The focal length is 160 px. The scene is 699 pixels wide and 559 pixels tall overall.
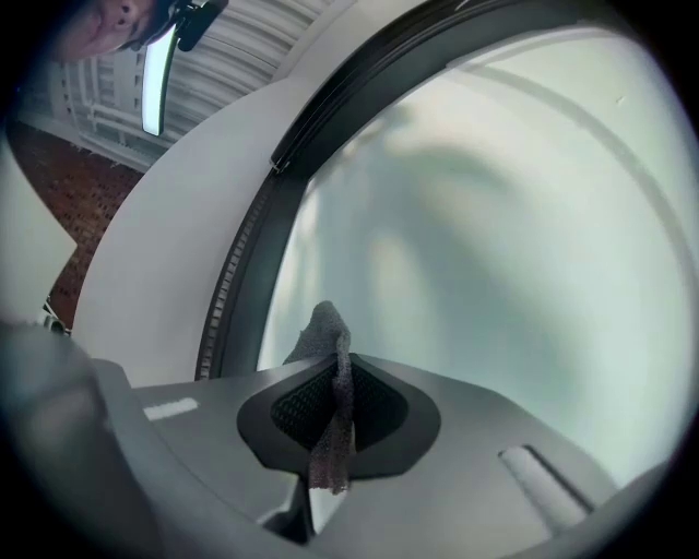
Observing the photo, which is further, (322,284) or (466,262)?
(322,284)

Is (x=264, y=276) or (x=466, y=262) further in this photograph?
(x=264, y=276)

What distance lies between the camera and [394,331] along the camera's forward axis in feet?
0.324

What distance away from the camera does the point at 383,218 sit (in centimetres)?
14.1

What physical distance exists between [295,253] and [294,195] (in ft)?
0.597

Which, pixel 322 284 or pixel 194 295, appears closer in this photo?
pixel 322 284

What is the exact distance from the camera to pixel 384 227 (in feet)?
0.448

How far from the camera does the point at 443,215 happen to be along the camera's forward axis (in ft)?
0.324

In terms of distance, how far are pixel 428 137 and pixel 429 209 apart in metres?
0.100

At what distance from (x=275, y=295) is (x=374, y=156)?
26.5cm

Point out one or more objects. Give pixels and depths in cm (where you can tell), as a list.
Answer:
- cloth (343, 411): 8.9 cm
- glass (493, 217)

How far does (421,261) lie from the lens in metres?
0.102

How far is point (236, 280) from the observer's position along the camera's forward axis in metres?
0.242

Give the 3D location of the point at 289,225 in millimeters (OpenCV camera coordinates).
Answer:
(-123, -106, 336)

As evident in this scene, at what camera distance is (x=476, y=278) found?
7.4 centimetres

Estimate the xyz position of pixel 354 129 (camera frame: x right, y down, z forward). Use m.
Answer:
(0.014, -0.300, 0.275)

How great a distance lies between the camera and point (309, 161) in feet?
1.133

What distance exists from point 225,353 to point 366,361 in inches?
9.22
